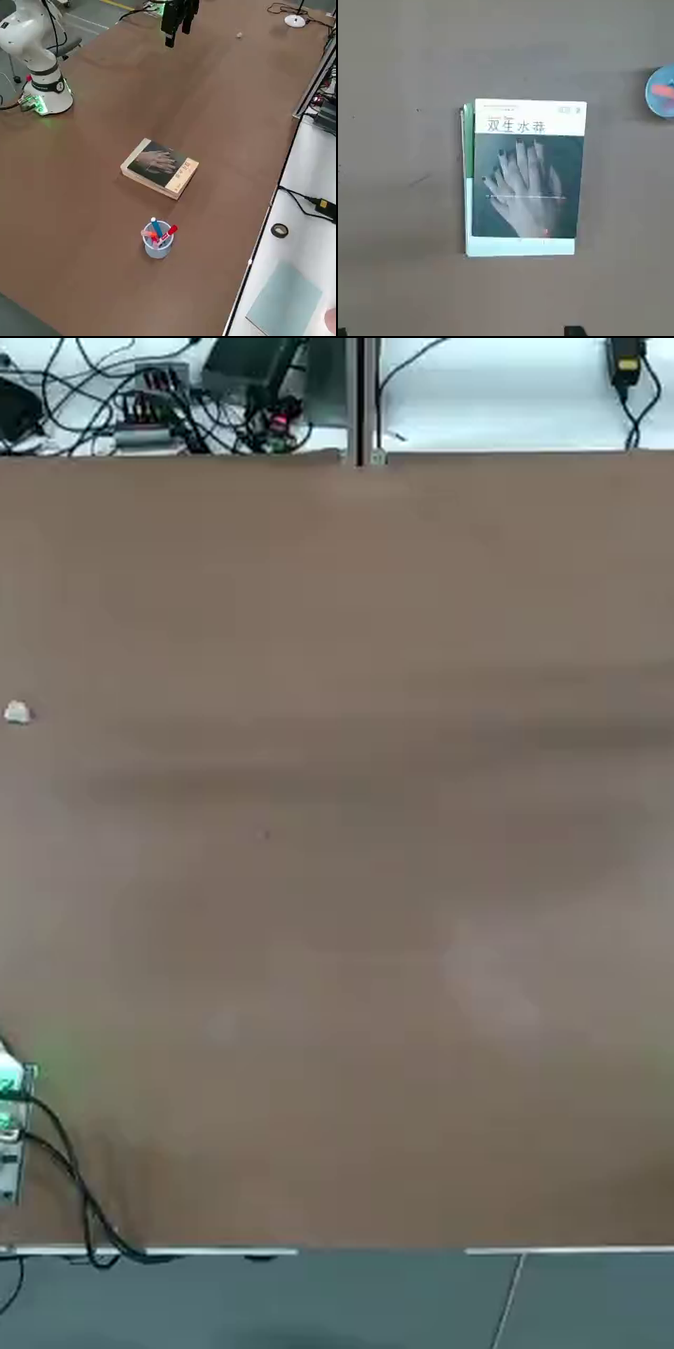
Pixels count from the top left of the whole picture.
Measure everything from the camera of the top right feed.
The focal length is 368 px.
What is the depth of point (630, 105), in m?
0.605
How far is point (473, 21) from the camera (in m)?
0.572
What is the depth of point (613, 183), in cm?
62.5
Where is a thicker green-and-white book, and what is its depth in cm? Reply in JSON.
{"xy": [468, 184], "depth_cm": 57.3}
